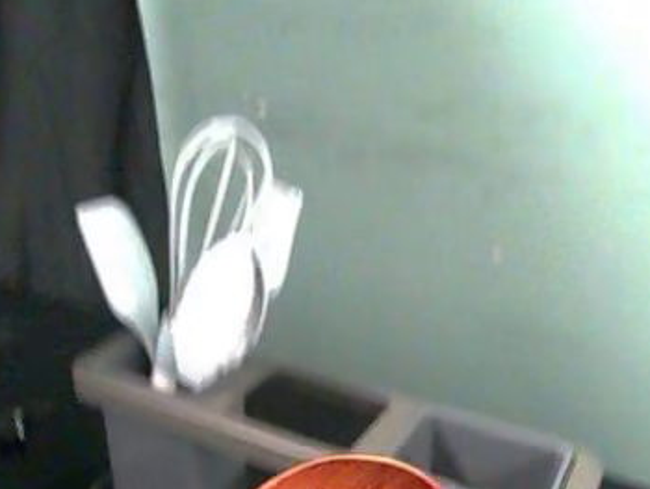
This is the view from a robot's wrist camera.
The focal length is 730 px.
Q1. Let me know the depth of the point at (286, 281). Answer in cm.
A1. 100.6 centimeters

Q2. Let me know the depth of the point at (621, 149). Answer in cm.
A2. 74.5 centimeters

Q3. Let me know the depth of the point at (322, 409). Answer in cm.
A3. 32.3 centimeters

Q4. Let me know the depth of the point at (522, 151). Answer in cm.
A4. 79.4 centimeters

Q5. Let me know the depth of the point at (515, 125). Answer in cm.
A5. 79.0 centimeters

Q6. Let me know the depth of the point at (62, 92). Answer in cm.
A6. 92.8 centimeters

